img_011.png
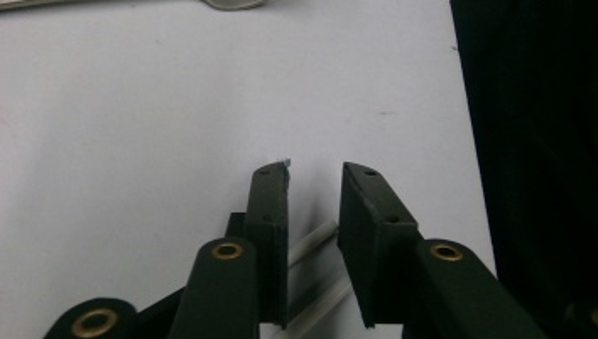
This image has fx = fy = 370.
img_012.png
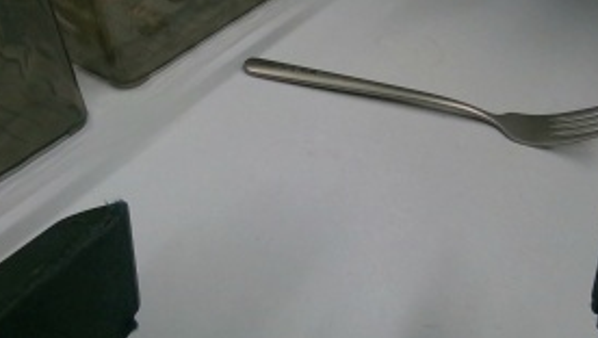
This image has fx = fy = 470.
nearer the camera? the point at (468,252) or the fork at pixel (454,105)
the point at (468,252)
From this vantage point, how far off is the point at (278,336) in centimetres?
15.0 centimeters
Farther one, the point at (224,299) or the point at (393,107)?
the point at (393,107)
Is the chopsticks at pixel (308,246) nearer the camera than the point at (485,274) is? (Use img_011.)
no
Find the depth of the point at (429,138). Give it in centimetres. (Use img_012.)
22.2 centimeters
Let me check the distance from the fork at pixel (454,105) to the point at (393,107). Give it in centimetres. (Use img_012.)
3.0 centimeters
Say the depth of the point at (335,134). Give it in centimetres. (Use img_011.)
13.0 centimeters
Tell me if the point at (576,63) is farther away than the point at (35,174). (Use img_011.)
yes
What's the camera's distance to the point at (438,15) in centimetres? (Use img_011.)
15.8 centimeters
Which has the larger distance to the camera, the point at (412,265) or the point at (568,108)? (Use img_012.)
the point at (568,108)
